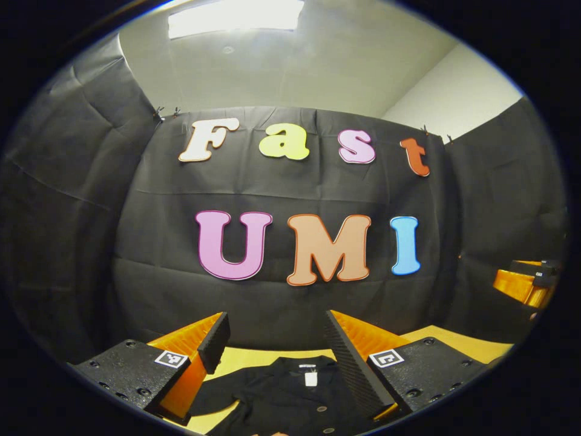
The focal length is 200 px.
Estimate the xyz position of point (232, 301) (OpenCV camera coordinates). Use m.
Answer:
(-0.205, 0.342, 0.609)

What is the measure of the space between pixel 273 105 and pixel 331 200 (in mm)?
2171

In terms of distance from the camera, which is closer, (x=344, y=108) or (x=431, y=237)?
(x=431, y=237)

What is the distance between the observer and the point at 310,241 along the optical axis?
26.31 inches

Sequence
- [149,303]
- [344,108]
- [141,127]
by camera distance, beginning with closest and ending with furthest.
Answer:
1. [149,303]
2. [141,127]
3. [344,108]

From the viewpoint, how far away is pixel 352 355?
7.3 cm

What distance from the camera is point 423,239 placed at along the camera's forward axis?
25.36 inches

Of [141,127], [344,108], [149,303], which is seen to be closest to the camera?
[149,303]

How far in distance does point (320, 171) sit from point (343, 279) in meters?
0.496

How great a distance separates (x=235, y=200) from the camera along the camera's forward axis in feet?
2.365

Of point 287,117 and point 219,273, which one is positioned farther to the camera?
point 287,117

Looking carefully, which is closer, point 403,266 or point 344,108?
point 403,266

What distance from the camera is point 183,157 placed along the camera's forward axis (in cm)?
79.1

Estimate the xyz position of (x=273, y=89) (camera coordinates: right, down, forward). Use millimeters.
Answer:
(-181, -1791, 1857)

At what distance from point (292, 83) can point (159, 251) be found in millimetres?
2326

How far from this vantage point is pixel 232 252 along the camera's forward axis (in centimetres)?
67.2

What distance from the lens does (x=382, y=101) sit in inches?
70.24

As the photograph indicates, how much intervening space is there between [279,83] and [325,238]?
7.209 feet

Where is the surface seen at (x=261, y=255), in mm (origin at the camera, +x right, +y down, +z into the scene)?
(-103, 153, 662)

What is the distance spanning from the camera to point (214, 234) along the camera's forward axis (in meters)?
0.680

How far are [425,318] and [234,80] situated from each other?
9.480 feet

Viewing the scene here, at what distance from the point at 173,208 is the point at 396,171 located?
3.214 ft

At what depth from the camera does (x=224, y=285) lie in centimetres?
62.6
